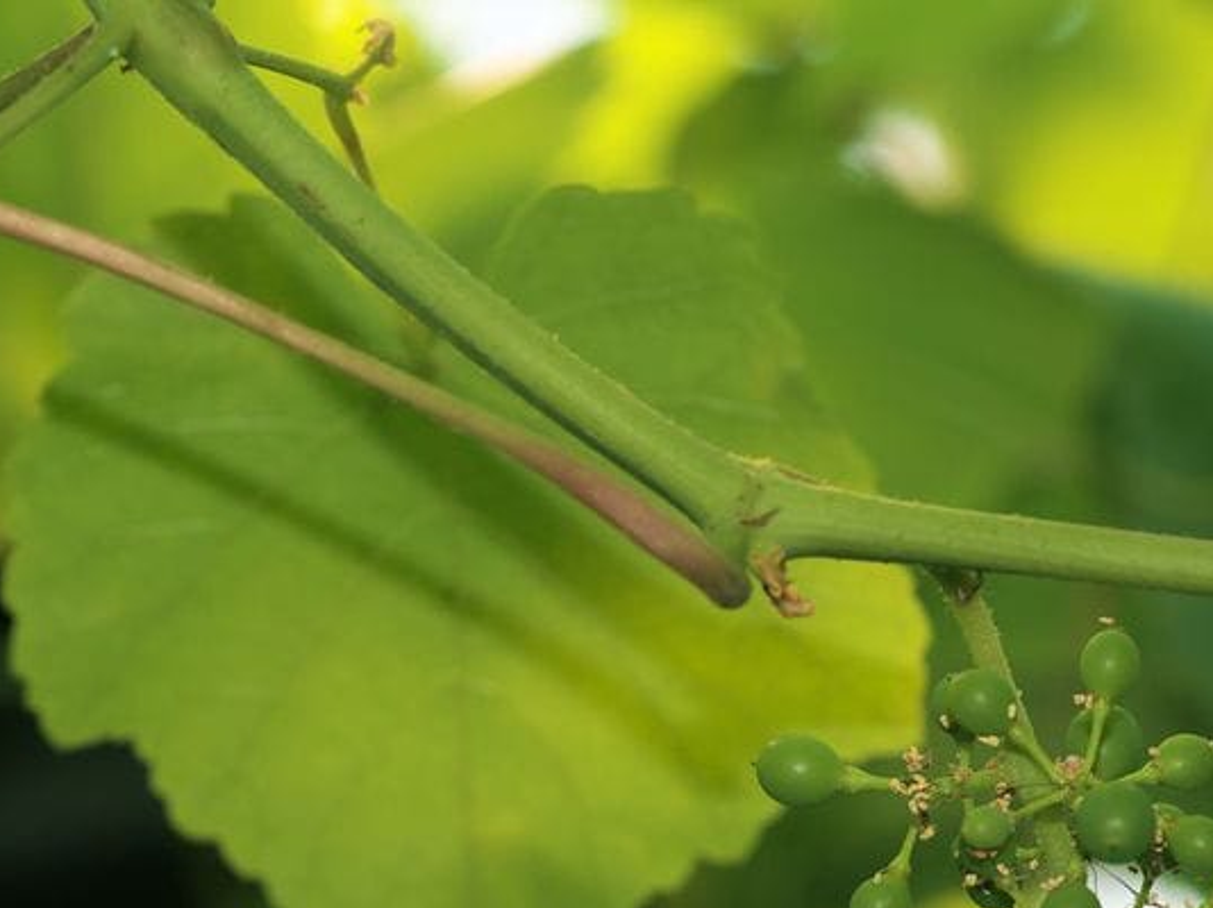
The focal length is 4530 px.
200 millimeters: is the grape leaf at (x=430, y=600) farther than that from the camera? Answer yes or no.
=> Yes
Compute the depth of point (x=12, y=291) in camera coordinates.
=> Estimated at 571 millimeters.
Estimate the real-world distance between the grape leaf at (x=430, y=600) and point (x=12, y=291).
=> Close to 160 millimeters.
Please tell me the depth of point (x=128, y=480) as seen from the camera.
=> Maybe 423 millimeters.
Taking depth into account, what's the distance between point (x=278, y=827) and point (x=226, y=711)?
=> 12 millimeters
